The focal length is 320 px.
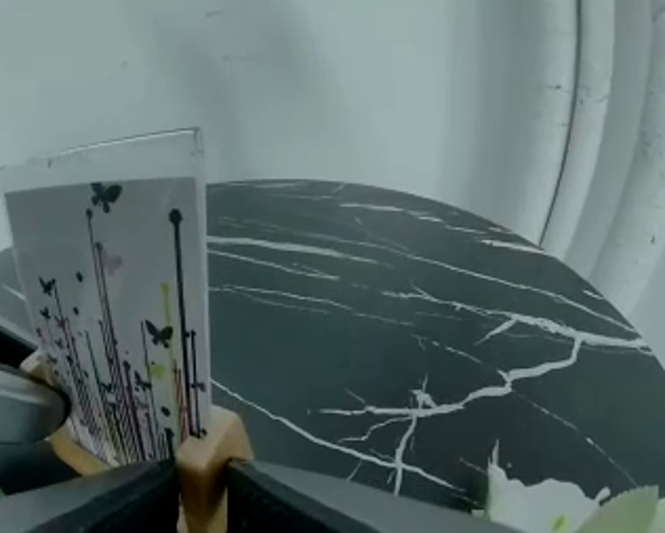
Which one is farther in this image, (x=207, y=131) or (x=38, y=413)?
(x=207, y=131)

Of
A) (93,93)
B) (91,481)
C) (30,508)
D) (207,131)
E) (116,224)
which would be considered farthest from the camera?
(207,131)

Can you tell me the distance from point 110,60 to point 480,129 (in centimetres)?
80.9

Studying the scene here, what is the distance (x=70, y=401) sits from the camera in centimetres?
9.3

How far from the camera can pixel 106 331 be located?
90mm

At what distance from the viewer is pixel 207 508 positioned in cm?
8.8

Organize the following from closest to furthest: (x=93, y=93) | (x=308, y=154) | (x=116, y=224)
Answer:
(x=116, y=224) → (x=93, y=93) → (x=308, y=154)

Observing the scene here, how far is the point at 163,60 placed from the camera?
16.62 inches

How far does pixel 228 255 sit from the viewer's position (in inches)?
12.25

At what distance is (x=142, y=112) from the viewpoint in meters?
0.436

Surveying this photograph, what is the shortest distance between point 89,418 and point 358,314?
0.622 feet

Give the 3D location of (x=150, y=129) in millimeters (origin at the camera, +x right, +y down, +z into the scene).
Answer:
(-280, -239, 453)

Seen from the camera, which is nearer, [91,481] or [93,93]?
[91,481]

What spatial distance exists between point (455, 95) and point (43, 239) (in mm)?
855

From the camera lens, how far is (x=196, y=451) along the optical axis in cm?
8.9

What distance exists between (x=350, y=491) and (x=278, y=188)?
1.553 ft

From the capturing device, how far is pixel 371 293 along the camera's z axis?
267 millimetres

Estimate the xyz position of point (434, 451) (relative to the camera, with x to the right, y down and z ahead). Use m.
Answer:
(0.057, 0.089, 0.152)

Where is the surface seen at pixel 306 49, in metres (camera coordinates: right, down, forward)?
(-0.022, -0.385, 0.536)

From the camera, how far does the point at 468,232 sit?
1.250ft

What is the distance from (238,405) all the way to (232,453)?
0.219 ft

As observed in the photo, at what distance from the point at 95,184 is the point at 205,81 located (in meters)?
0.497
